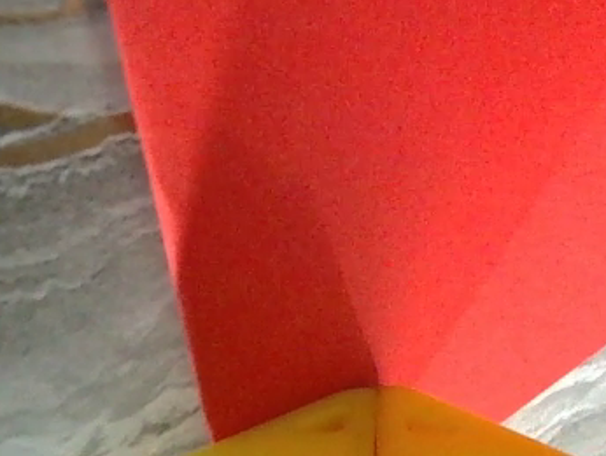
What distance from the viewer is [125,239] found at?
6.3cm

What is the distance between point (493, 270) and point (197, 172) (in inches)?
1.98

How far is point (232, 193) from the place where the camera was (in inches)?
2.59

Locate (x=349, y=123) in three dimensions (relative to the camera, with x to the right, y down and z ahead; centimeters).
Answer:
(0.5, -1.1, 7.0)

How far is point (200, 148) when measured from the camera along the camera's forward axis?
0.203ft

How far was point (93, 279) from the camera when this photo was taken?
0.063 metres

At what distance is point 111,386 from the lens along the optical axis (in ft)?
0.228

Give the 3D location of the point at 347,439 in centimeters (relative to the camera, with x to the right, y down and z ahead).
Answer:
(0.5, 2.3, 7.7)

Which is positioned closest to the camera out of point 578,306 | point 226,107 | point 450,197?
point 226,107

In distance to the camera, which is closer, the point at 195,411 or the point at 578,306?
the point at 195,411

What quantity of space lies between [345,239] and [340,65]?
0.020 meters

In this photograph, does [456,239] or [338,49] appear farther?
[456,239]

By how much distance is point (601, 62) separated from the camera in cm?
9.0

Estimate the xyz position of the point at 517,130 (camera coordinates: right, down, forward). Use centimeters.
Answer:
(2.8, -1.2, 8.6)

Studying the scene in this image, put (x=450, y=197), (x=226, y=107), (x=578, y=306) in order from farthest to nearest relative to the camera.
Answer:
1. (x=578, y=306)
2. (x=450, y=197)
3. (x=226, y=107)

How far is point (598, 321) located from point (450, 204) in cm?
5.6

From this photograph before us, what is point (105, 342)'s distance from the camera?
6.7 cm

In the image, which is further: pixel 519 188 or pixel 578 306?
pixel 578 306

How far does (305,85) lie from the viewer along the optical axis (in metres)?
0.065

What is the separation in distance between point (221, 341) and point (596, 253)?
6.8 centimetres

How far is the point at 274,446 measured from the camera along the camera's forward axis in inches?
2.99
